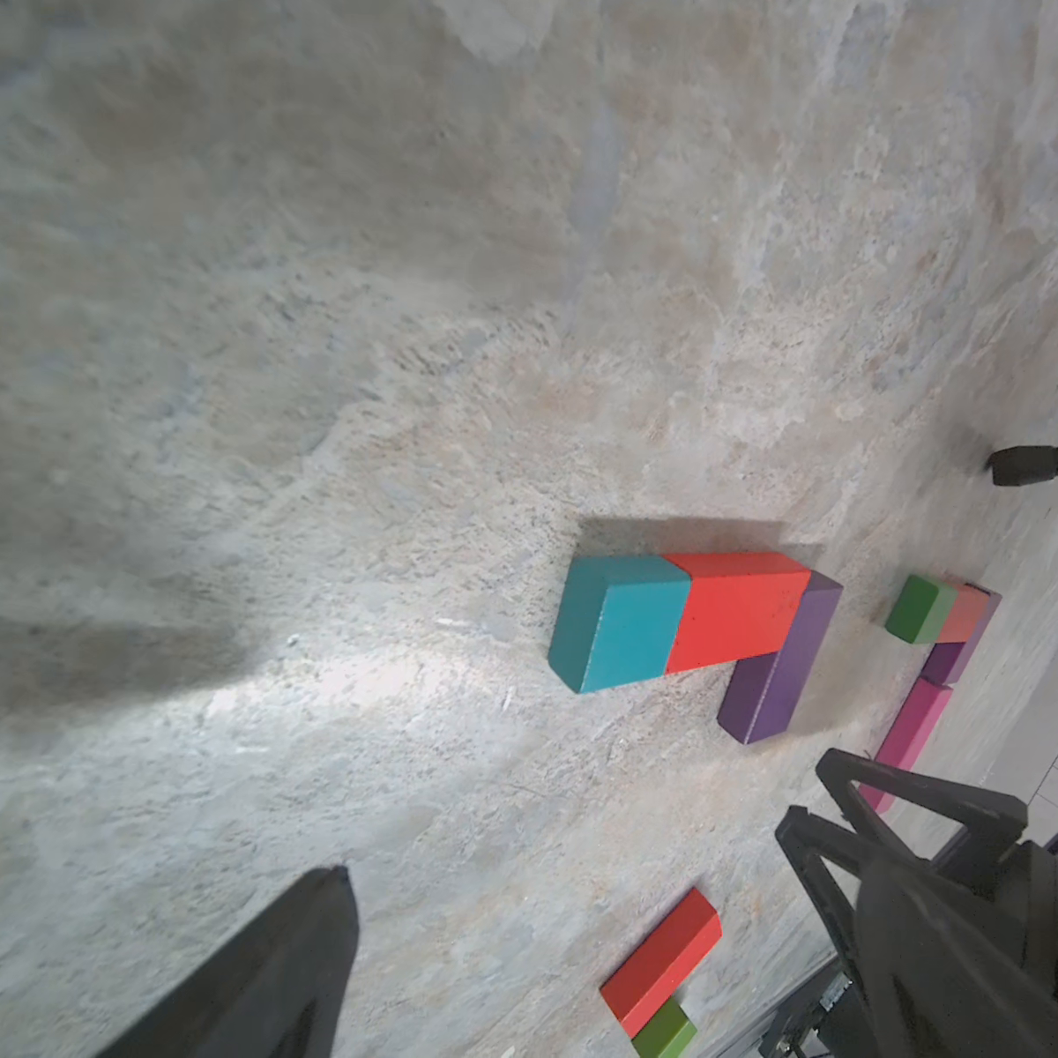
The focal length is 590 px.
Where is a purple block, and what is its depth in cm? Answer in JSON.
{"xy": [765, 689], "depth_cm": 20.7}
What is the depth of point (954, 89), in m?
0.164
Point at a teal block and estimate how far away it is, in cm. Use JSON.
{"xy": [624, 597], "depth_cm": 14.1}
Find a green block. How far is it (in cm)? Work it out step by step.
Pixel: (929, 597)
Edges: (906, 641), (934, 581)
Apparent size = √((934 − 906)² + (641 − 581)²) = 66 px
Real size ≈ 3.1 cm
Distance from the camera = focal length × real size ÷ apparent size = 590 × 3.1 ÷ 66 = 27.7 cm
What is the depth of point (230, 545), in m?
0.096
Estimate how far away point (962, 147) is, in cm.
17.6
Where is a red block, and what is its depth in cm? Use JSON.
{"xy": [676, 945], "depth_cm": 26.1}
